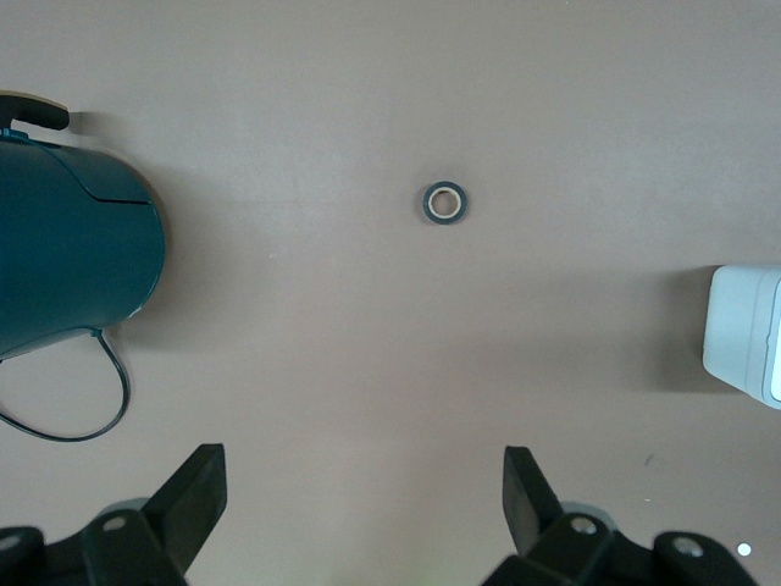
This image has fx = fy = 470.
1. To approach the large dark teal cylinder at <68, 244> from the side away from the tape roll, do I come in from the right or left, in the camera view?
left
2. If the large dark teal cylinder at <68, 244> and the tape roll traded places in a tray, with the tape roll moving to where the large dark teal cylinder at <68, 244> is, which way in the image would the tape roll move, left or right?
left
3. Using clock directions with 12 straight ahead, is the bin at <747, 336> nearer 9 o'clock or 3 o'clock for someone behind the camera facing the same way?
3 o'clock
